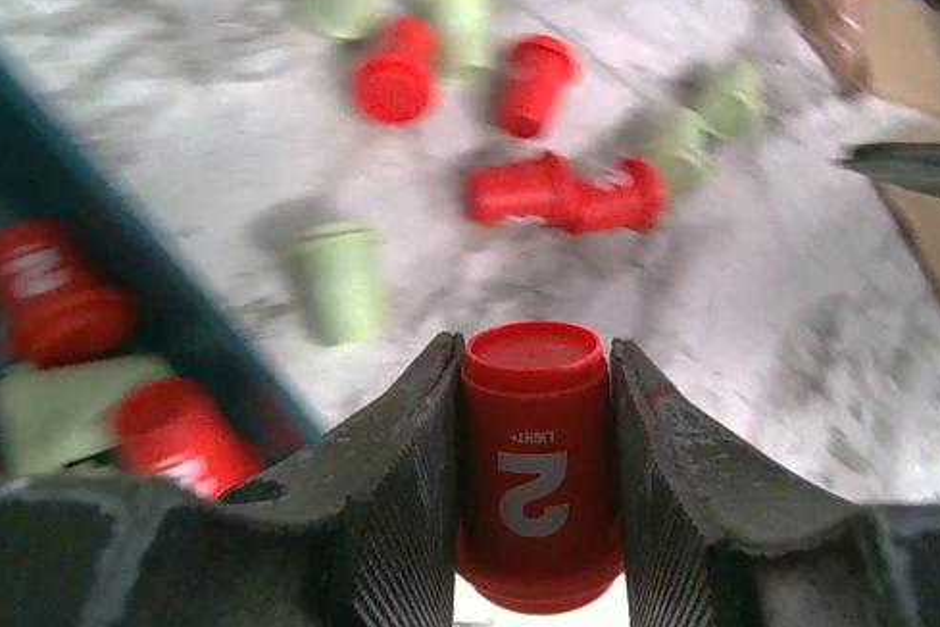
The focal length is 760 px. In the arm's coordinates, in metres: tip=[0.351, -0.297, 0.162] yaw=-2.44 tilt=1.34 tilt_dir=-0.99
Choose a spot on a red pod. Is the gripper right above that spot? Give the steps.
Red pod: pixel (62, 316)
Going straight down, the gripper lands at: (519, 353)
Gap right in the image ≈ -0.096 m
Gap up in the image ≈ 0.033 m
Image right, in the arm's axes = (cos(yaw), sin(yaw)) = (cos(-2.44), sin(-2.44)) = (-0.764, -0.645)
Image up, in the arm's axes = (-sin(yaw), cos(yaw)) = (0.645, -0.764)
Move = gap right × image right + gap up × image up = -0.096 × (-0.764, -0.645) + 0.033 × (0.645, -0.764) = (0.095, 0.037) m
Goal = tip + move = (0.351, -0.297) + (0.095, 0.037) = (0.446, -0.260) m
Distance to move = √(0.095² + 0.037²) = 0.102 m
Lined up (within 0.02 m)? 0.102 ≥ 0.02, so no
